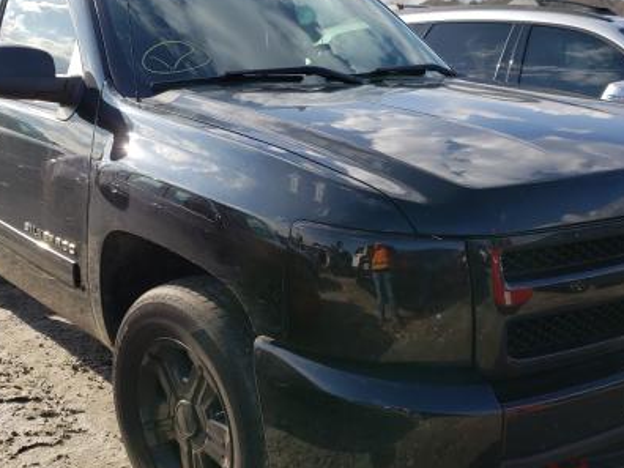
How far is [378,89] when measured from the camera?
3174mm

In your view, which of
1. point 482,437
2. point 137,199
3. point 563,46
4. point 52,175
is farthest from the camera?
point 563,46

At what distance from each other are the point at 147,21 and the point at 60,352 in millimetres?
1986

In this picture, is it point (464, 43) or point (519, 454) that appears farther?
point (464, 43)

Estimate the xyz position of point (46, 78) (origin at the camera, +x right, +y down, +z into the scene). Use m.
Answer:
(-0.94, -0.55, 3.01)

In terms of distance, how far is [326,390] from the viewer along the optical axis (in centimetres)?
206

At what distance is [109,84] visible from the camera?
2993mm

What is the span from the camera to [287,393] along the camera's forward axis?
2.14 metres

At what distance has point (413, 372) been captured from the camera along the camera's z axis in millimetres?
2065

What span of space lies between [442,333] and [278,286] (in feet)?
1.41

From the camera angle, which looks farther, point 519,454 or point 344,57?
point 344,57

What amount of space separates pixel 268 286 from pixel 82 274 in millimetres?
1152

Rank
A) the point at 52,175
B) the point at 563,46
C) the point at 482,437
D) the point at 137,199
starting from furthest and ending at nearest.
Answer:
the point at 563,46
the point at 52,175
the point at 137,199
the point at 482,437

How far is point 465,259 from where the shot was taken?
202 centimetres

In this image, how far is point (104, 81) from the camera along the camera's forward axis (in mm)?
3015

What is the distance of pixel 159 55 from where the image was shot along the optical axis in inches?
122

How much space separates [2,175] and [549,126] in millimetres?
2237

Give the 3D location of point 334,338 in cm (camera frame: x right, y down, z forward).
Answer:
(6, 26, 209)

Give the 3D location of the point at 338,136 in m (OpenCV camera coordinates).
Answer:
(0.07, -0.28, 2.39)

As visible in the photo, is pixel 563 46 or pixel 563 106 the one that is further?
pixel 563 46

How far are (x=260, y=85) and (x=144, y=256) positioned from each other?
0.74 metres

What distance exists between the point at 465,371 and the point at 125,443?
141 cm

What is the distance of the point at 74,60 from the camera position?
3210 millimetres
